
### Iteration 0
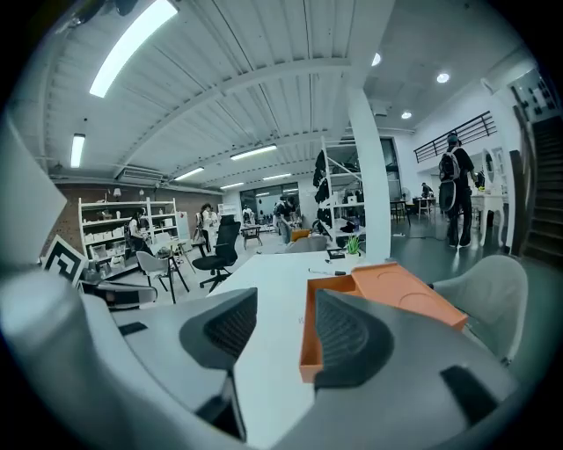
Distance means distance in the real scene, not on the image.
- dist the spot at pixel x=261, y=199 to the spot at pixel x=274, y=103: 11.0 ft
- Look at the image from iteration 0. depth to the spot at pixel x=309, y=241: 8.5 ft
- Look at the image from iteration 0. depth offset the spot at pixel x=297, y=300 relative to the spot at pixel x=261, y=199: -15.0 ft

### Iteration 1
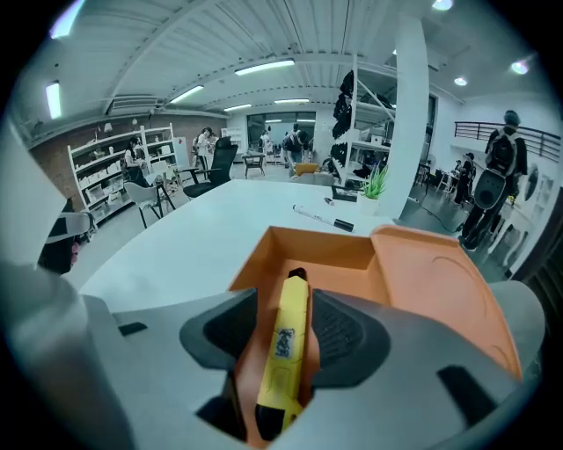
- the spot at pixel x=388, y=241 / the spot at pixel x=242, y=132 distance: 21.7 ft
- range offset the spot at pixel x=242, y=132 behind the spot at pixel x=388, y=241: 16.0 ft
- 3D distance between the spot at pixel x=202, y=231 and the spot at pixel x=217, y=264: 0.4 ft
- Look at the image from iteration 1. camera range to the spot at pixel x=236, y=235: 0.8 ft

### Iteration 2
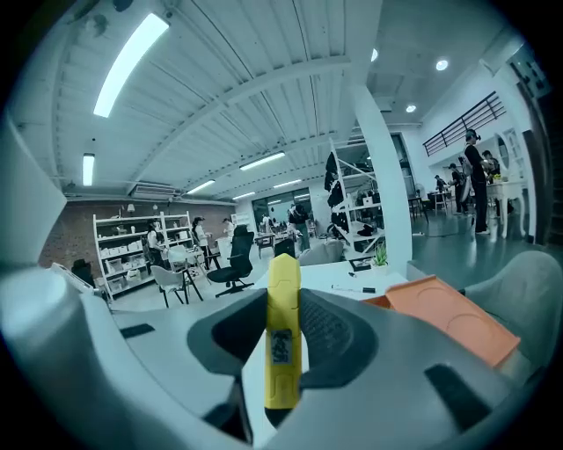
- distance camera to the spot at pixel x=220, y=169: 12.3 ft
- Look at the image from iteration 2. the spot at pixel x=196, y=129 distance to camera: 6.2 ft
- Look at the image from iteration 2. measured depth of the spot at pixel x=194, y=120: 4.9 ft
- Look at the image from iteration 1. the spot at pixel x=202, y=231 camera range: 0.9 ft
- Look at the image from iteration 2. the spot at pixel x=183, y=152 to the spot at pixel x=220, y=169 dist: 4.6 ft
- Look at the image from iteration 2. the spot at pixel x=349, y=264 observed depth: 2.0 ft
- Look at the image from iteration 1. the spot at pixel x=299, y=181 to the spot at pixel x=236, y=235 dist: 7.1 ft
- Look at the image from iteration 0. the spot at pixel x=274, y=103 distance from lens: 6.2 ft
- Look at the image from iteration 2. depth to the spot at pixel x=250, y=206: 16.7 ft
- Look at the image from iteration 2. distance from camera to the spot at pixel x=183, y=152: 7.8 ft
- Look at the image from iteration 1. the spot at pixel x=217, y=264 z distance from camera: 0.6 ft
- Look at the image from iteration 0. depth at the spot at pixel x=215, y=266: 5.6 ft
